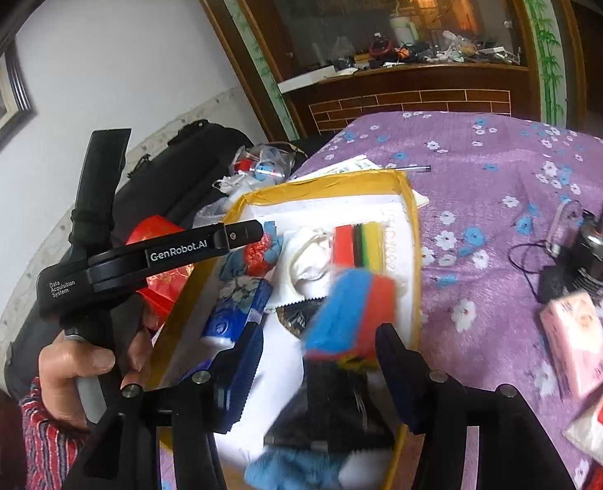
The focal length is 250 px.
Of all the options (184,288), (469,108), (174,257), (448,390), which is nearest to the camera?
(448,390)

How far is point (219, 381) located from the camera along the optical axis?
7.4 centimetres

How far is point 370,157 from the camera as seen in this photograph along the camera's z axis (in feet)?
1.315

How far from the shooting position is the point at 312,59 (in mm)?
1141

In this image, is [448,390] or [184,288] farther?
[184,288]

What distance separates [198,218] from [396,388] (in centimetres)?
94.5

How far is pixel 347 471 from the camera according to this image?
0.094 meters

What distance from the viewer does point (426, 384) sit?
6.7 cm

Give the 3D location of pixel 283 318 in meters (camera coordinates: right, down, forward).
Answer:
(-0.015, 0.060, 0.202)

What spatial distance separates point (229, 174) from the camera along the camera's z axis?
3.827 ft

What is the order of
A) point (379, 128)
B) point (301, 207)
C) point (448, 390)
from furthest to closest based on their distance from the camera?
point (379, 128)
point (301, 207)
point (448, 390)

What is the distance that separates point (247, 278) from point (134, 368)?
13.9cm

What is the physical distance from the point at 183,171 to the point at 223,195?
266mm

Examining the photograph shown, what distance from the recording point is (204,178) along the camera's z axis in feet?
3.745

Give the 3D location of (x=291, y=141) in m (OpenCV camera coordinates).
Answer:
(-0.060, -0.566, 1.312)

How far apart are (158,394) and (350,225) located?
0.229m

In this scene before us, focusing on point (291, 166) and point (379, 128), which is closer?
point (379, 128)

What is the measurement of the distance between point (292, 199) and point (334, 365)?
238mm

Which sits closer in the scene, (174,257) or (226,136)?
(174,257)

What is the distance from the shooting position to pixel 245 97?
1539 mm

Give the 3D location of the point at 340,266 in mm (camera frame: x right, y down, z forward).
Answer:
(35, 18, 221)

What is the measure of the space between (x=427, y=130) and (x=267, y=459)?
542 millimetres

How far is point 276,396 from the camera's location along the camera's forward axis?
0.175m
